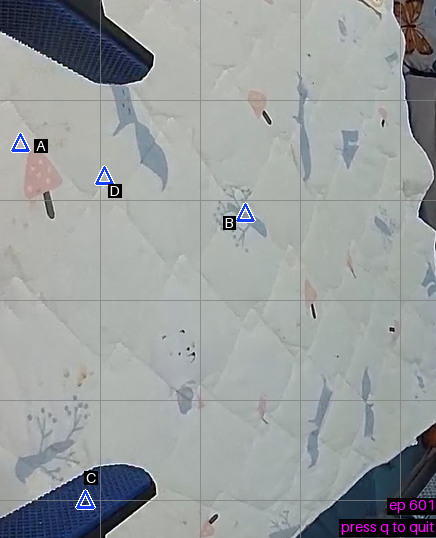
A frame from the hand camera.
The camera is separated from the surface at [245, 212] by 36.5 centimetres.
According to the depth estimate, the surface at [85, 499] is 9.4 centimetres from the camera.
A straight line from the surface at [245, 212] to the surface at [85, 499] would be 29.2 centimetres long.
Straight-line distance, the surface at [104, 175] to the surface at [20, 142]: 5.8 centimetres.
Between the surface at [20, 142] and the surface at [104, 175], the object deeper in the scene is the surface at [104, 175].
